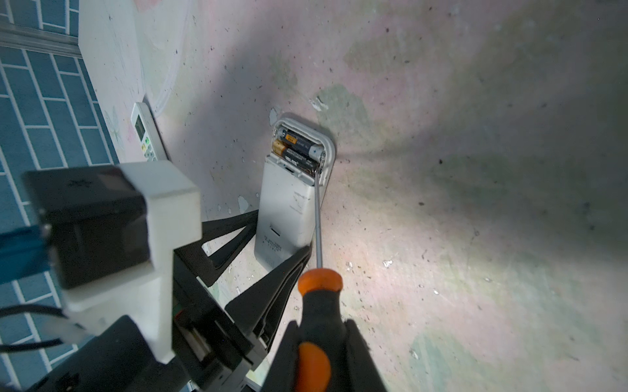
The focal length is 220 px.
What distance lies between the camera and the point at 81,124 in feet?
1.797

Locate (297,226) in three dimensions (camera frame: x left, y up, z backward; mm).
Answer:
(17, -16, -172)

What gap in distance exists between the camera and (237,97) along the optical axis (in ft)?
0.672

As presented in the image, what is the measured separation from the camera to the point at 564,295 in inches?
3.83

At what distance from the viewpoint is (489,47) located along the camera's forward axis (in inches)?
3.70

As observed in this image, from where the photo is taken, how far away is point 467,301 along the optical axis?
0.403 feet

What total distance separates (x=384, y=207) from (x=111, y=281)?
0.135m

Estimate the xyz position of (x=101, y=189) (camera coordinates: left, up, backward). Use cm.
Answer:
(7.8, 0.5, -7.9)

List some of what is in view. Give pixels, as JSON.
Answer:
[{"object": "screwdriver", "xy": [319, 295]}]

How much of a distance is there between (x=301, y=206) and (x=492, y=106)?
120 mm

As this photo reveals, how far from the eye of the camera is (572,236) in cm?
9.2

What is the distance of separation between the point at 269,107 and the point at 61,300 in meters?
0.157

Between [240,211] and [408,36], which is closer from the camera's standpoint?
[408,36]

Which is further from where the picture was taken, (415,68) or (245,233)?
(245,233)

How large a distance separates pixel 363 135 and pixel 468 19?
65 millimetres

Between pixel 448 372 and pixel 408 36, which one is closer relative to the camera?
pixel 408 36

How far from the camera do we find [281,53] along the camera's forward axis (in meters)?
0.161

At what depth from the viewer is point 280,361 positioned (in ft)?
0.205
